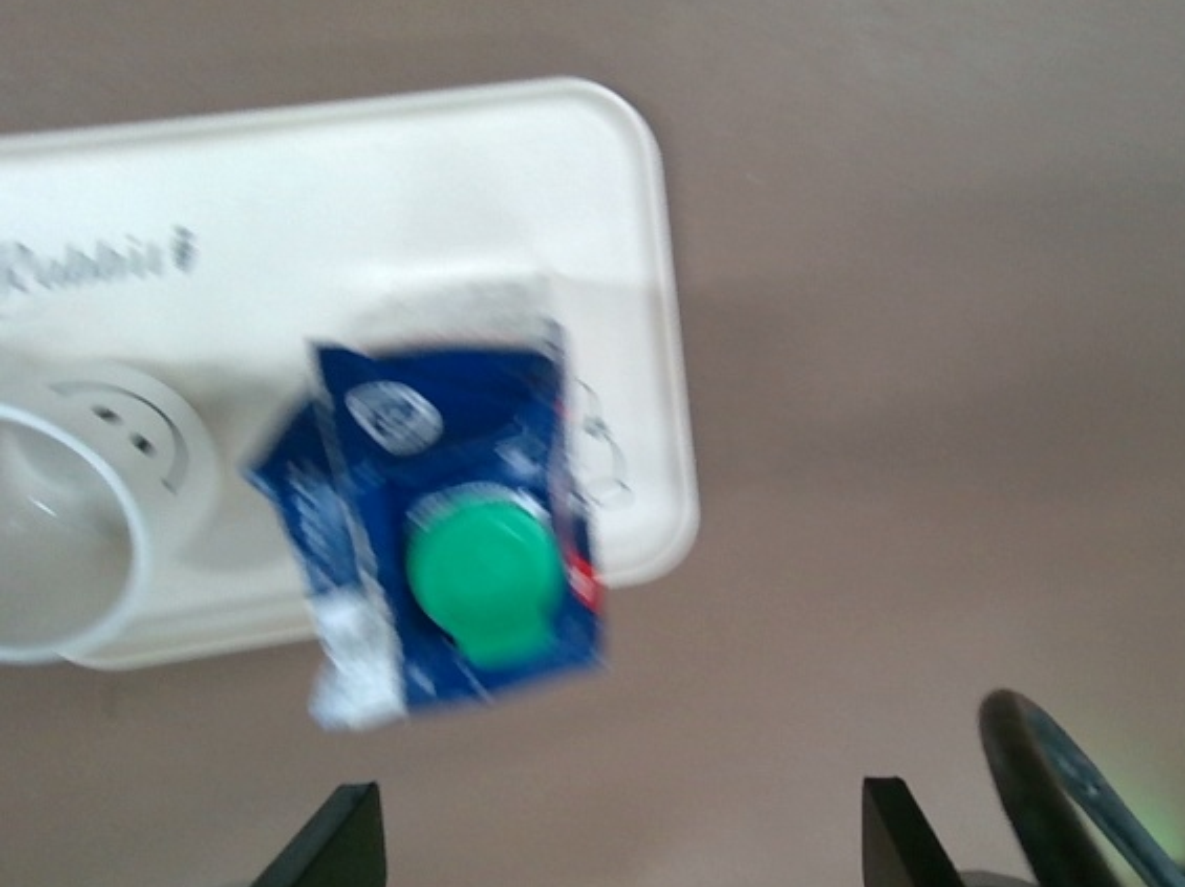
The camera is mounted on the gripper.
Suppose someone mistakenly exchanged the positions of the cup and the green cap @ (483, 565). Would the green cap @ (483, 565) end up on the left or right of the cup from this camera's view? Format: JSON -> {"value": "left"}
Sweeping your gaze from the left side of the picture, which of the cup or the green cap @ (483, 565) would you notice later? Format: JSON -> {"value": "the green cap"}
